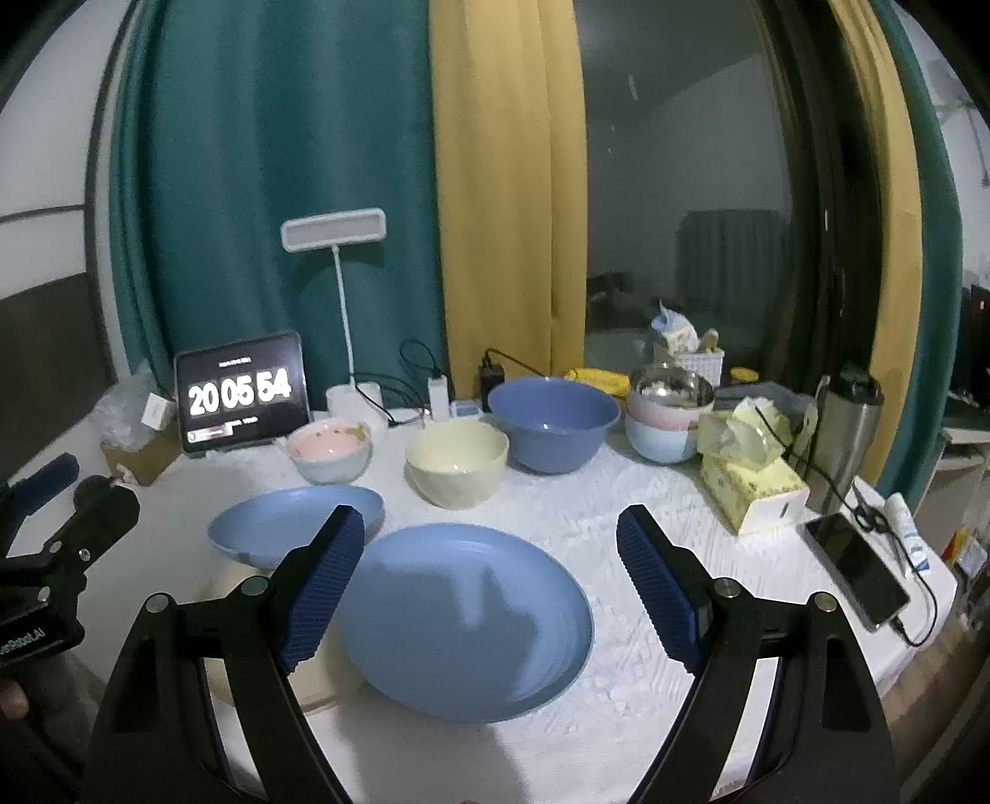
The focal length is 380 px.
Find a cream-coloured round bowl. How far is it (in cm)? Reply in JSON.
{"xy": [465, 475], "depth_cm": 38.1}
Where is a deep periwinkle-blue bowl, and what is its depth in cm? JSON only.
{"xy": [541, 411], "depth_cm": 54.1}
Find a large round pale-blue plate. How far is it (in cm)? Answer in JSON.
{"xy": [462, 621], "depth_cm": 27.2}
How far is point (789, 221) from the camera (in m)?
0.865
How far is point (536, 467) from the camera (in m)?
0.458
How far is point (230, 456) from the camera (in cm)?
52.4
